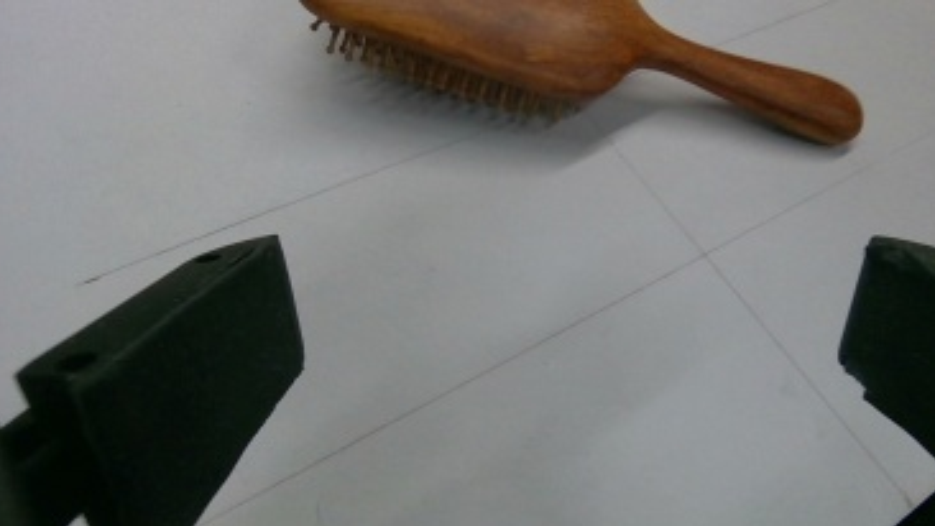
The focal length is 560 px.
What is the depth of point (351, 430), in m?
0.17
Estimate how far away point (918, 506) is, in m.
0.18
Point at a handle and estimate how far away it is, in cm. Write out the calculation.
Location: (785, 95)
Edge pixels: (745, 108), (763, 63)
Size in pixels = √((763 − 745)² + (108 − 63)²) = 48 px
True size ≈ 2.0 cm
Distance = focal length × true size / size in pixels = 560 × 2.0 / 48 = 23.3 cm
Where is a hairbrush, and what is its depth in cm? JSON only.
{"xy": [524, 57], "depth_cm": 20.3}
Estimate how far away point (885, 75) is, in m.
0.27
